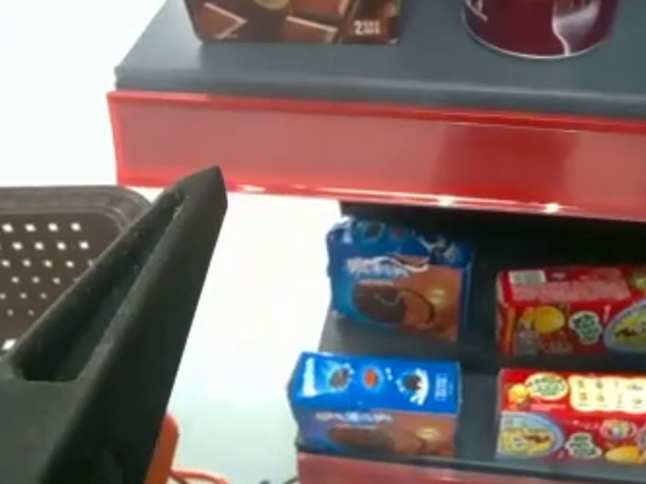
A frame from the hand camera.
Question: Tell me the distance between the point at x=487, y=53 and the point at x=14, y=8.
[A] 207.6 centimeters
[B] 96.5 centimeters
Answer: A

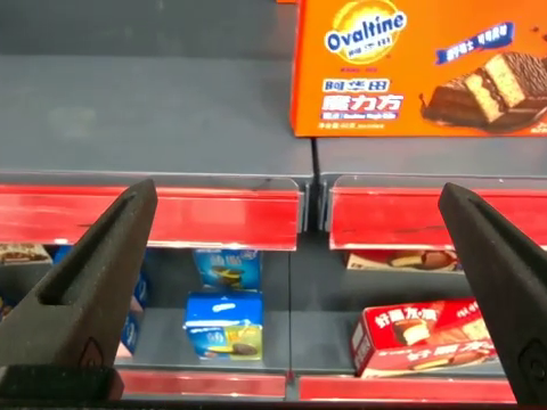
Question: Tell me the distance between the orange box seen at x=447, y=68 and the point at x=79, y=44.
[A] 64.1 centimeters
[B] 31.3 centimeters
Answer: B

